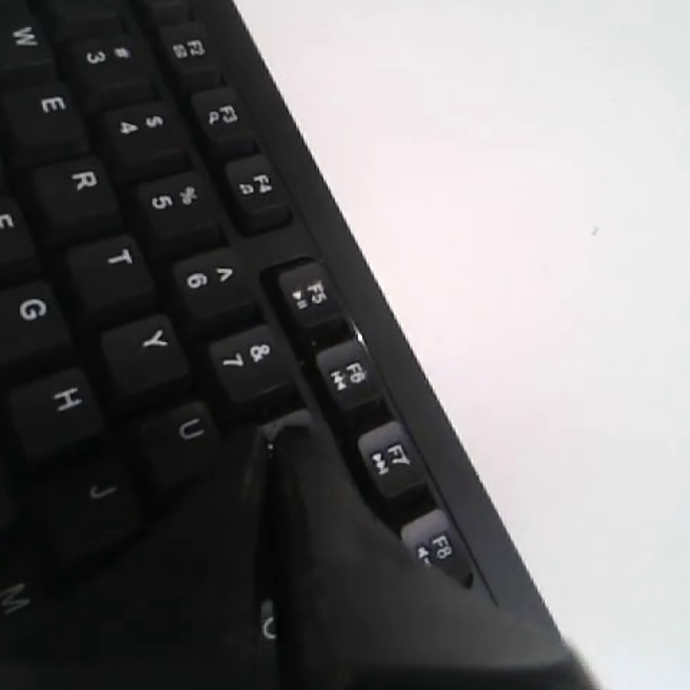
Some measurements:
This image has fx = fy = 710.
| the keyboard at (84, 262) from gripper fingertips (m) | 0.062 |
